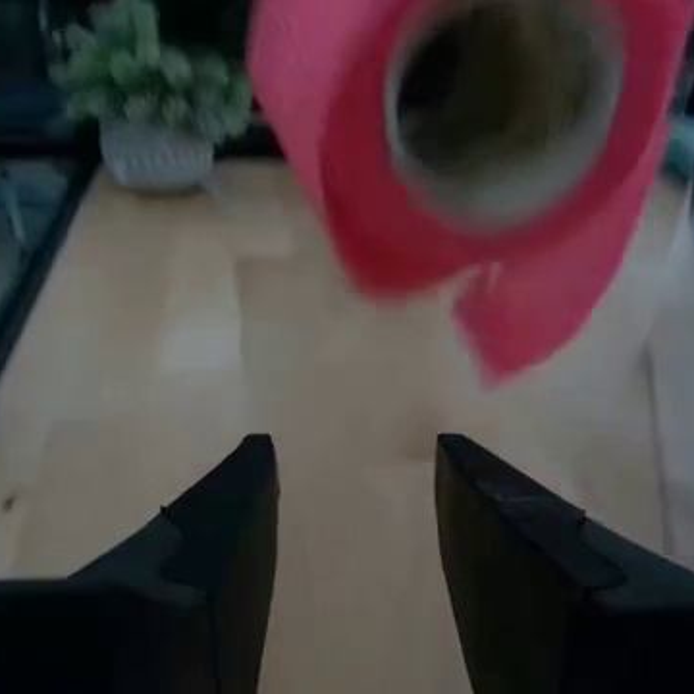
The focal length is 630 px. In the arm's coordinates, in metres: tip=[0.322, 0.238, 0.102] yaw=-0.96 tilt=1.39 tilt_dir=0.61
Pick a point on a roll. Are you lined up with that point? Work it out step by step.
Roll: at (465, 114)
Going straight down, the gripper lands at: (351, 458)
Error right in the picture ≈ 0.013 m
Error up in the picture ≈ 0.006 m
Picture right, in the arm's axes = (cos(yaw), sin(yaw)) = (cos(-0.96), sin(-0.96)) = (0.574, -0.819)
Picture up, in the arm's axes = (-sin(yaw), cos(yaw)) = (0.819, 0.574)
Move = error right × picture right + error up × picture up = 0.013 × (0.574, -0.819) + 0.006 × (0.819, 0.574) = (0.012, -0.007) m
New position = tip + move = (0.322, 0.238) + (0.012, -0.007) = (0.334, 0.231) m
Length of the move = √(0.012² + (-0.007)²) = 0.014 m
Lined up (within 0.02 m)? 0.014 < 0.02, so yes
